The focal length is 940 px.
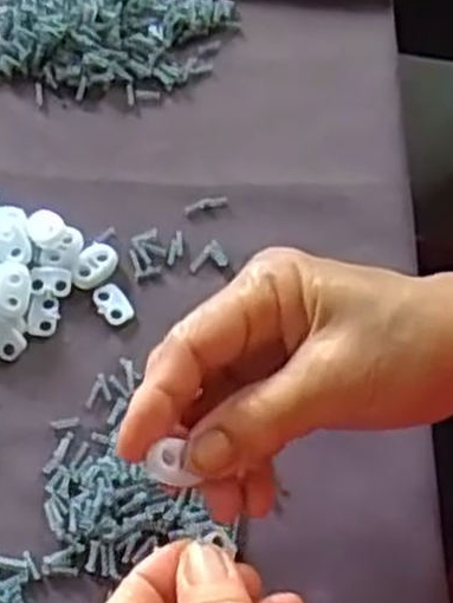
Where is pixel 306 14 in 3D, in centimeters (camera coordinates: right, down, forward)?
(4.0, -14.4, 47.9)

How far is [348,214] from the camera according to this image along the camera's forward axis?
43.0cm

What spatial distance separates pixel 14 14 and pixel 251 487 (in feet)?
0.884

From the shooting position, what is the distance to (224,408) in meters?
0.307

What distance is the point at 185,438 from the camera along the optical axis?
31.2cm

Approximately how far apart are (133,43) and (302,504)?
0.772 ft

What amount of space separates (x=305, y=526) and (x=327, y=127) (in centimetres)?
19.1

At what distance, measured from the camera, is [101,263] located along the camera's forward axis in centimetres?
40.5

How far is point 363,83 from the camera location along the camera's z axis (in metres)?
0.461

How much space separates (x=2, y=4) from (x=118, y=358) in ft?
0.636

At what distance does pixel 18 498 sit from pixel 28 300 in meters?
0.082

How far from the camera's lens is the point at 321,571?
1.179 ft

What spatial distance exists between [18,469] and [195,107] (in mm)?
191

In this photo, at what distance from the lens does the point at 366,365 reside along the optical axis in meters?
0.289

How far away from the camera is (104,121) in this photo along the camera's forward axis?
445mm

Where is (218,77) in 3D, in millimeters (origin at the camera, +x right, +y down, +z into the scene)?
(-4, -108, 459)

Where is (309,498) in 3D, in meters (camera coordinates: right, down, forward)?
(0.032, 0.077, 0.369)

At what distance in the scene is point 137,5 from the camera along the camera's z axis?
46.5 centimetres
